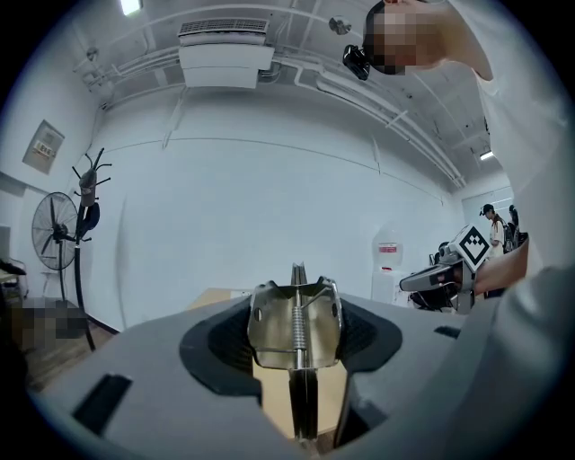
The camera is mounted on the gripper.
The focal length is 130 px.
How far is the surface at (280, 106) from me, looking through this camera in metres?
1.38

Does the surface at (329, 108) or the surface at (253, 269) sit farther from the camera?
surface at (329, 108)

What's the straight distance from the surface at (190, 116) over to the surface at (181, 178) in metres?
0.86

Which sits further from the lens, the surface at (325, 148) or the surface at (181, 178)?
surface at (325, 148)

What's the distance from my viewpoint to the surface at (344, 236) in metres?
1.31

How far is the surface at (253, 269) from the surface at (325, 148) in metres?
1.50

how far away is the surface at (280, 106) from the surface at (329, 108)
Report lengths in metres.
0.77

